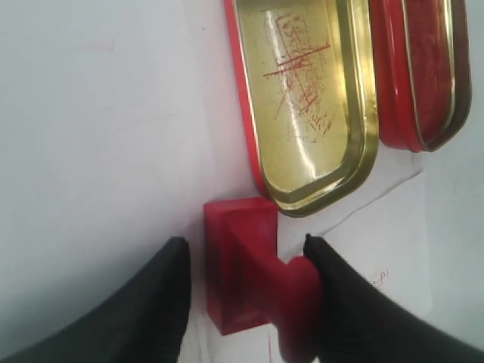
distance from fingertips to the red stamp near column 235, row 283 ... 0.3 in
